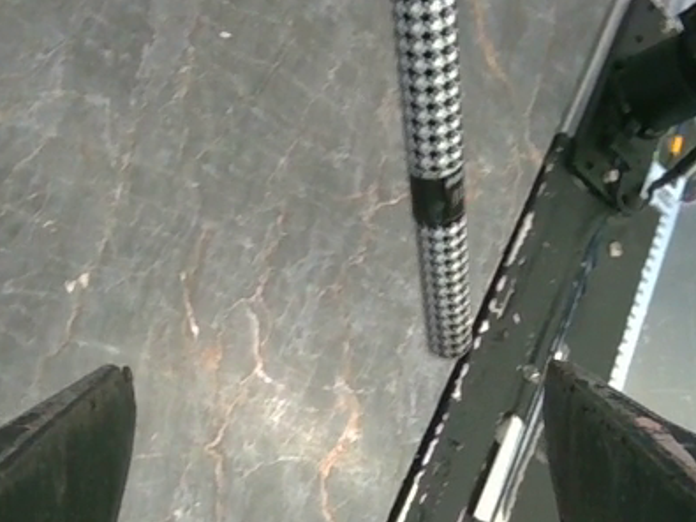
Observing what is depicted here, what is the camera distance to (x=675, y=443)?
0.326 ft

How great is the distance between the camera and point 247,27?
0.440 m

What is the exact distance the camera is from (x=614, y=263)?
1.837ft

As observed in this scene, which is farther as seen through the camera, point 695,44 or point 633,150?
point 633,150

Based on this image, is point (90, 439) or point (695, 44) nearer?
point (90, 439)

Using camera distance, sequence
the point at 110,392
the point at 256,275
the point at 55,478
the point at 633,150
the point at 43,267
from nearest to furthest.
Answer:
the point at 55,478 < the point at 110,392 < the point at 43,267 < the point at 256,275 < the point at 633,150

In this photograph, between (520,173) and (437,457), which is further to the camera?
(520,173)

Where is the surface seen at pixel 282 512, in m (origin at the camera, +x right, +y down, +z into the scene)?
(-0.034, 0.130, 0.392)

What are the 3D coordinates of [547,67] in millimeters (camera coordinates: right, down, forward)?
(147, -143, 568)

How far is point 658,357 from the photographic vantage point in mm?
566

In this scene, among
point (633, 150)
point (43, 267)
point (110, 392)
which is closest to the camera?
point (110, 392)

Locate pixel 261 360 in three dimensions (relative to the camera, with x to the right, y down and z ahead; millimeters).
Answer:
(-46, 53, 403)

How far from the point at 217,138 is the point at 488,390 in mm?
226

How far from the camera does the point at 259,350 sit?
1.323ft

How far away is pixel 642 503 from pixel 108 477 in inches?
3.31

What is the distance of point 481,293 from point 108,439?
386 millimetres

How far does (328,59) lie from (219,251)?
0.145 meters

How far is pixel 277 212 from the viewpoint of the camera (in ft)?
1.399

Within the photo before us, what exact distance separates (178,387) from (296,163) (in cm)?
14.5

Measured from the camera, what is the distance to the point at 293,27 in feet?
1.500

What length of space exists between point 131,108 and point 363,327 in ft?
0.571

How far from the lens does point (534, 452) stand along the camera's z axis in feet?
1.592

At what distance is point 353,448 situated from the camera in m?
0.421
